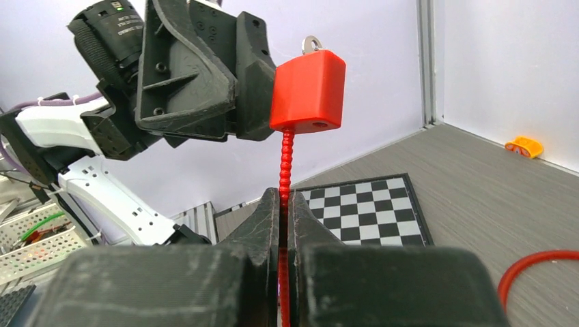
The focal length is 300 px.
> Relative to the spot at pixel (175, 24), how far back does the spot at pixel (559, 196) sit? Tell me briefly.
Approximately 364 mm.
> Next, the distance between the spot at pixel (506, 233) and the spot at pixel (424, 184). Tell me briefly.
I'd say 190 mm.
> Along the viewing direction, how far away is the spot at pixel (126, 113)? Tell me briefly.
It's roughly 295 mm from the lens.
> Find the depth of the spot at pixel (28, 278). Tell me briefly.
It's roughly 753 mm from the lens.
